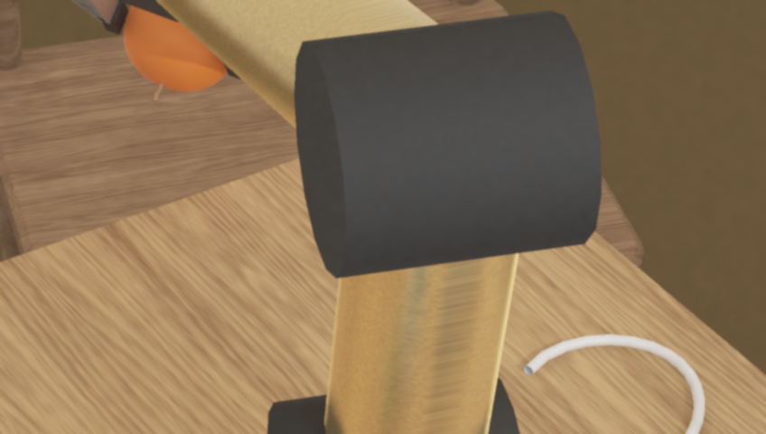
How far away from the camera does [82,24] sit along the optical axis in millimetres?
3521

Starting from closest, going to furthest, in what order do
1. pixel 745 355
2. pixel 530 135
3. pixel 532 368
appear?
pixel 530 135 → pixel 532 368 → pixel 745 355

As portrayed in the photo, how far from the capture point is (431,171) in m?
1.10

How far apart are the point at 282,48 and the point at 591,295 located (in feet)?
1.78

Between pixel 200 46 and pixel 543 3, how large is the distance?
1.85 metres

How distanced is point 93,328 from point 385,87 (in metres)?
0.61

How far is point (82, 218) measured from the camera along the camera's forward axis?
242.0cm

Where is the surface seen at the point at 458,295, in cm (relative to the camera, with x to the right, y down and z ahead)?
(2.7, 2.8, 116.0)

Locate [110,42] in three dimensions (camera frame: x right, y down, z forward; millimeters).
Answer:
(-218, -139, 2621)

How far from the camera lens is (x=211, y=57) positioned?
1736 mm

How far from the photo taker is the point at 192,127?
2.52m

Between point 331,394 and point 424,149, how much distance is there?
0.18m

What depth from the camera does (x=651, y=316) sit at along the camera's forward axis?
169.2cm

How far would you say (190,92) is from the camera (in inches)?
100.82

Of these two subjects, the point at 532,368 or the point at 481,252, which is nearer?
the point at 481,252

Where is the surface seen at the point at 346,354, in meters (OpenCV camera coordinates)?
(-0.014, 0.051, 1.214)

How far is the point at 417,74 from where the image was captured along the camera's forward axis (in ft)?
3.62

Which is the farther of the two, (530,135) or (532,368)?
(532,368)

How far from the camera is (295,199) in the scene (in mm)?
1779

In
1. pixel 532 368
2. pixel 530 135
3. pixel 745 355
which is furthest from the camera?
pixel 745 355

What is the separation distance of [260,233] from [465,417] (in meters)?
0.54

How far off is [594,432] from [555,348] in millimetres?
64
